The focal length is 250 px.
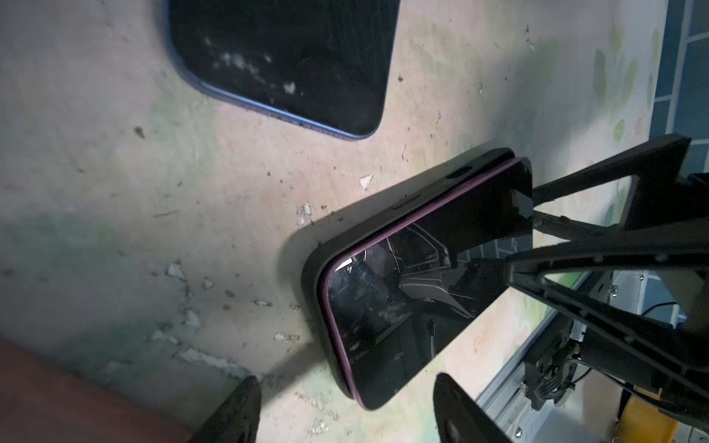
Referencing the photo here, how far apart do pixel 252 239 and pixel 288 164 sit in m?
0.028

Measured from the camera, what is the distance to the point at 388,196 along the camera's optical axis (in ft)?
0.383

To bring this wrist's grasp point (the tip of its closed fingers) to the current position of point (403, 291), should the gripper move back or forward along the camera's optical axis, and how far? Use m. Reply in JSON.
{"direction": "forward", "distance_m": 0.019}

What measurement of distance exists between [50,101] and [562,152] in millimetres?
292

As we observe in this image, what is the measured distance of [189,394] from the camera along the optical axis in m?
0.085

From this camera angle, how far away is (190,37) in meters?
0.064

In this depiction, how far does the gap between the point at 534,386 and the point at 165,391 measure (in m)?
0.291

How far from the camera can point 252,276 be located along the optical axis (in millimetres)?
90

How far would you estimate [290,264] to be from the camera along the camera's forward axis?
0.317ft

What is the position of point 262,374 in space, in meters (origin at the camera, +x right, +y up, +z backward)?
(-0.032, -0.049, -0.098)

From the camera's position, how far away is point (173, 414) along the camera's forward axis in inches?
3.27

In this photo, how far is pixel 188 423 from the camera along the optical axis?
0.086 metres

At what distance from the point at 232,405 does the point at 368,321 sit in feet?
0.182

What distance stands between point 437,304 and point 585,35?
0.237 metres

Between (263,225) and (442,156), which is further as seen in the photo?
(442,156)

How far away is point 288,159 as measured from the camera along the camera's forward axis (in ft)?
0.295

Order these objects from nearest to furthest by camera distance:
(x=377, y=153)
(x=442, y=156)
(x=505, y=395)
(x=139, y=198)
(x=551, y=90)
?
(x=139, y=198) < (x=377, y=153) < (x=442, y=156) < (x=551, y=90) < (x=505, y=395)

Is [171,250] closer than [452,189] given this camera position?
Yes

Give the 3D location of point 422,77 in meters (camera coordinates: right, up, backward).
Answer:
(0.036, 0.072, -0.116)

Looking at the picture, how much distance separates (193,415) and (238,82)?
0.103m

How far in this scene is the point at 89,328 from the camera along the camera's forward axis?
6.9 cm

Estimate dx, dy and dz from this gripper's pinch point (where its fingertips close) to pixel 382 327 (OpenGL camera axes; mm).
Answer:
(17, 16, -16)

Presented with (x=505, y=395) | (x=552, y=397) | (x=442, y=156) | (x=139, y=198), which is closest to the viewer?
(x=139, y=198)

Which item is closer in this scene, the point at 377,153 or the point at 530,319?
the point at 377,153

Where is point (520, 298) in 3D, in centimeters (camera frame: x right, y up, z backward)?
(14.8, -4.5, -20.8)

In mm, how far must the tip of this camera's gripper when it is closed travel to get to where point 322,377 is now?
23

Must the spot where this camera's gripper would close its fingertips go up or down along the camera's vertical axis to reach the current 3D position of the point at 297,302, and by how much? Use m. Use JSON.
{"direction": "up", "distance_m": 0.028}
